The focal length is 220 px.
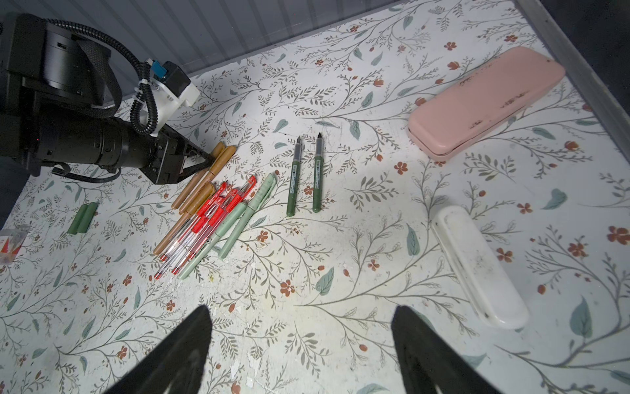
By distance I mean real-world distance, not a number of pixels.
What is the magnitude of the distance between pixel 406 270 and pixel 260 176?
24.2cm

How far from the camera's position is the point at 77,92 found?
219 mm

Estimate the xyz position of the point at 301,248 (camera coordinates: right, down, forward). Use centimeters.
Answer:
(-0.6, 6.8, 29.4)

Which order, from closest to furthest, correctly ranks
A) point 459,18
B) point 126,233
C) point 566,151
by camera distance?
point 566,151 → point 459,18 → point 126,233

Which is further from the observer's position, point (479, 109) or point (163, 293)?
point (163, 293)

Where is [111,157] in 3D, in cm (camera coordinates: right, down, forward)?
(-23.0, -3.9, 26.1)

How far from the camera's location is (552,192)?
9.17 inches

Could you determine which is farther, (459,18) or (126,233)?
(126,233)

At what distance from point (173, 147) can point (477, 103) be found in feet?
1.274

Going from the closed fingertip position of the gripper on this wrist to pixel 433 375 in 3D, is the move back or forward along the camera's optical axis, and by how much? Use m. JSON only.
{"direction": "back", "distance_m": 0.025}

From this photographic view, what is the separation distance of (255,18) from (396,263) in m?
0.514

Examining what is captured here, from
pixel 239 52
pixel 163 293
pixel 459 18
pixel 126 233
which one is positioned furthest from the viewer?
pixel 239 52

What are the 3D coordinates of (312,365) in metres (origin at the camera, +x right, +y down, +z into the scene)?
(0.008, 0.175, 0.241)

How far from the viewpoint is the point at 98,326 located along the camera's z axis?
13.48 inches

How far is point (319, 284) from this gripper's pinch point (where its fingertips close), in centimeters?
18.3

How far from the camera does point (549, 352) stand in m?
0.192

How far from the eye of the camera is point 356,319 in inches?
9.61

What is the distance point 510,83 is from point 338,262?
28.4 centimetres

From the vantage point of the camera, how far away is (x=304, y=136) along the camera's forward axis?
0.363 m

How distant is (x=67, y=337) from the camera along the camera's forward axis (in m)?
0.351

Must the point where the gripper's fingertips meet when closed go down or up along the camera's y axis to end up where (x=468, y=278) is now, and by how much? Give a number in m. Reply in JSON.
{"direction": "down", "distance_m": 0.021}

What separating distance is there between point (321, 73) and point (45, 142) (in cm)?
37.7

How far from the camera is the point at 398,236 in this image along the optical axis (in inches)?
10.34

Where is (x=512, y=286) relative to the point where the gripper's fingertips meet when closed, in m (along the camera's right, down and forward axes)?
(0.174, 0.022, 0.090)

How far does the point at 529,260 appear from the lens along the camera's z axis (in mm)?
218

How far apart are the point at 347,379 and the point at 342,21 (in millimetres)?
552

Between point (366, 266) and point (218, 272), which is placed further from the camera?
point (218, 272)
